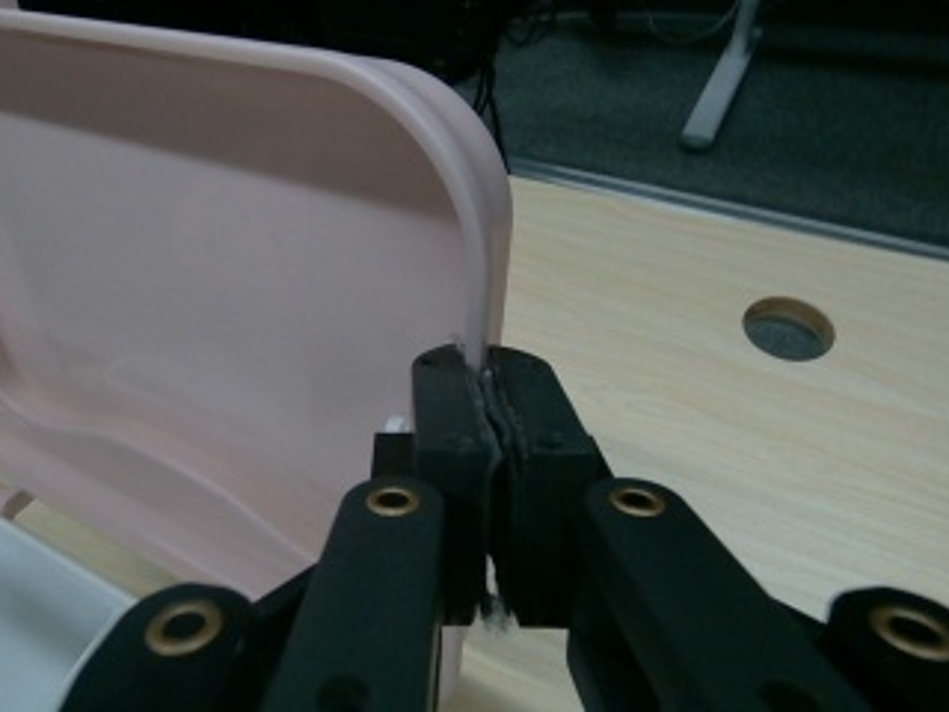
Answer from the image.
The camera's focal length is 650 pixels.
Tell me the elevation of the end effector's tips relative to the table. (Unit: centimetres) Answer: 23
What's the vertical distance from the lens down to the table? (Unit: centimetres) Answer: 32
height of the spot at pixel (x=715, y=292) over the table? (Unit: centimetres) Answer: 0
